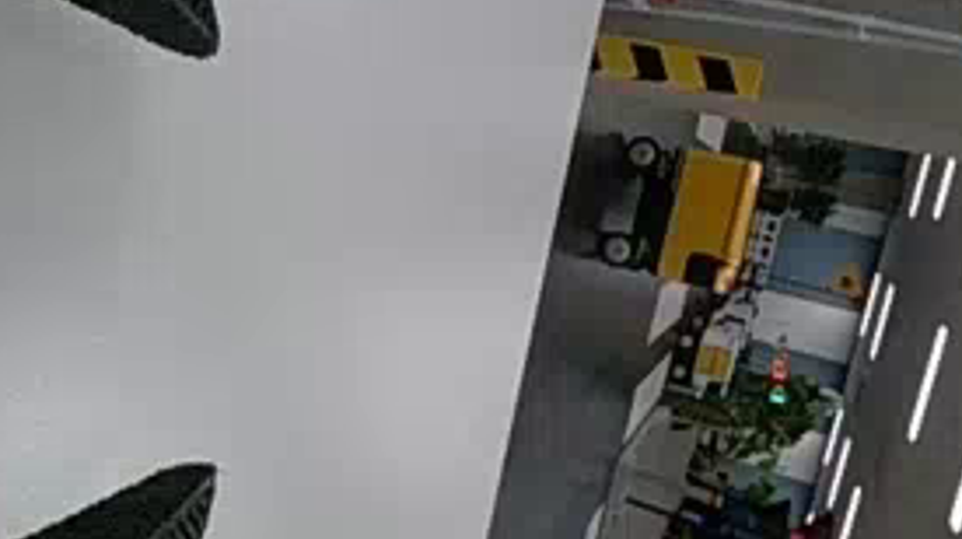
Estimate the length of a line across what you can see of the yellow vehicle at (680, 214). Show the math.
True span ~ 69.5 cm
Endpoints: (663, 278), (697, 153)
Span in the image = sqrt((697 - 663)**2 + (278 - 153)**2) = 130 px
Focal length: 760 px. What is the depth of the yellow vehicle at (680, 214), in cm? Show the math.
Distance from the camera = focal length * true span / span in the image = 760 * 69.5 / 130 = 406.3 cm
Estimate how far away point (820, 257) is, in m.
11.756
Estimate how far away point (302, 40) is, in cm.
26.7
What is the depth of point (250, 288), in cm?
27.3
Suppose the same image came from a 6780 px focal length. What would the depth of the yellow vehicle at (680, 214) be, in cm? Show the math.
Distance from the camera = focal length * true span / span in the image = 6780 * 69.5 / 130 = 3624.7 cm
